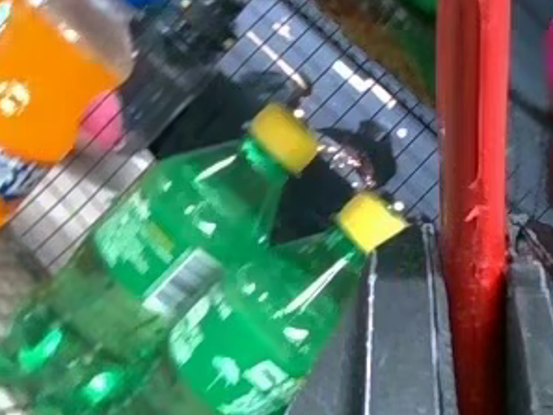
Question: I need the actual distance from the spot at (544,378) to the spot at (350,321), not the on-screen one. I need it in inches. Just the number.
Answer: 0.8

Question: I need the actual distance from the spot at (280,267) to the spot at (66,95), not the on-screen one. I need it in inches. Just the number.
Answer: 5.3

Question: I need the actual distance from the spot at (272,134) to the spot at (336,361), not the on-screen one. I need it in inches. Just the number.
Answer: 9.4

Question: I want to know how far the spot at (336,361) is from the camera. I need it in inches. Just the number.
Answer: 2.8

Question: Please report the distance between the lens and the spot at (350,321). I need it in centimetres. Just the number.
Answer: 7.4

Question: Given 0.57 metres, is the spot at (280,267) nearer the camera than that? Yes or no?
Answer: Yes.

